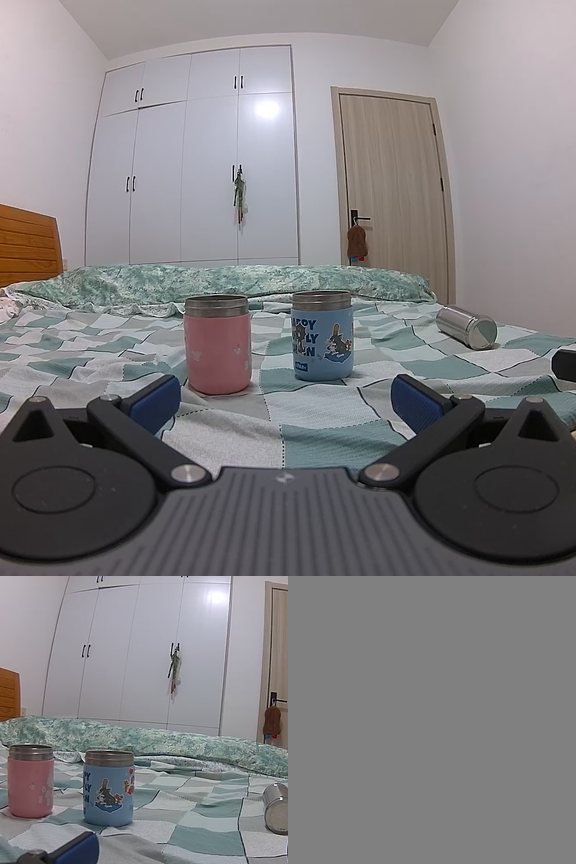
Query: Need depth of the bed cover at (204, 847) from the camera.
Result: 0.35 m
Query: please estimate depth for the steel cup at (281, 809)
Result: 0.41 m
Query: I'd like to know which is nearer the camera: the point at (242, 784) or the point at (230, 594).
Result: the point at (242, 784)
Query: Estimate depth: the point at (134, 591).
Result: 2.66 m
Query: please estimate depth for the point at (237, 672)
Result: 2.30 m
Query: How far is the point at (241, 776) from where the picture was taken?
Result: 1.00 m
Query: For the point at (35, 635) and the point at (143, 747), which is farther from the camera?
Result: the point at (35, 635)
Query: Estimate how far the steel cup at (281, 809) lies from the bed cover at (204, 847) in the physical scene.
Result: 0.16 m
